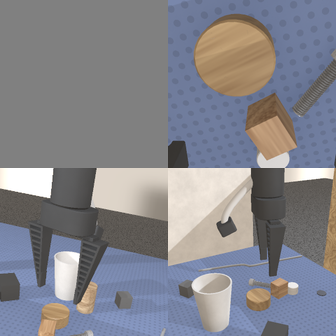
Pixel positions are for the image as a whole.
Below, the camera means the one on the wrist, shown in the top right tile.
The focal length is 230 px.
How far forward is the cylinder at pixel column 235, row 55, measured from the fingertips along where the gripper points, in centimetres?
Approx. 5.7 centimetres.
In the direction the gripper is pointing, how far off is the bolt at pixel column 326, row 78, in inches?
Approx. 2.7 inches.
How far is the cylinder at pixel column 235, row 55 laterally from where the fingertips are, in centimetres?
1.8 centimetres to the left.
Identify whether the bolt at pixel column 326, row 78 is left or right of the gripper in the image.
Right.
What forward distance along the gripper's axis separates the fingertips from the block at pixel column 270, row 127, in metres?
Approx. 0.048 metres.
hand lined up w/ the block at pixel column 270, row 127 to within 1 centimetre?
No.
